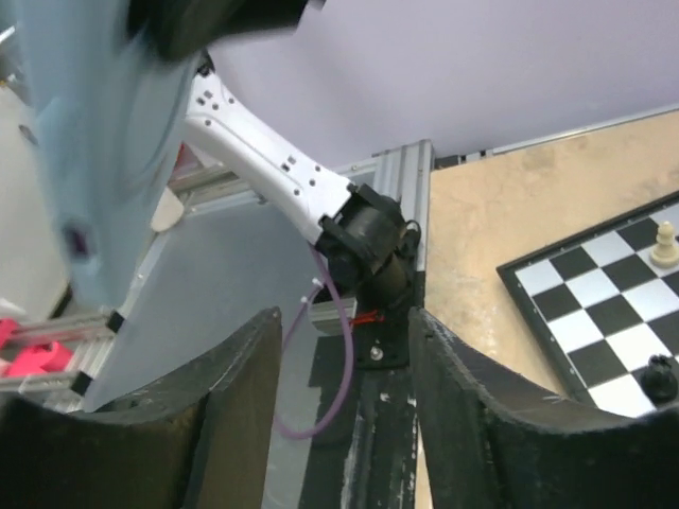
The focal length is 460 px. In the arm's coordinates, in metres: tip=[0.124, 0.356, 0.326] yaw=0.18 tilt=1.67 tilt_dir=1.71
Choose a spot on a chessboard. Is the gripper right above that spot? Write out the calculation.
Chessboard: pixel (615, 312)
Going straight down, the gripper lands: below the image
Gap right in the image ≈ 0.150 m
Gap up in the image ≈ 0.184 m
Image right, in the arm's axes = (cos(yaw), sin(yaw)) = (cos(0.18), sin(0.18)) = (0.984, 0.179)
Image up, in the arm's axes = (-sin(yaw), cos(yaw)) = (-0.179, 0.984)
Move = gap right * image right + gap up * image up = 0.150 * (0.984, 0.179) + 0.184 * (-0.179, 0.984) = (0.115, 0.208) m
New position = tip + move = (0.124, 0.356) + (0.115, 0.208) = (0.239, 0.564) m
Length of the move = sqrt(0.115^2 + 0.208^2) = 0.238 m
Lined up (within 0.02 m)? 0.238 >= 0.02, so no
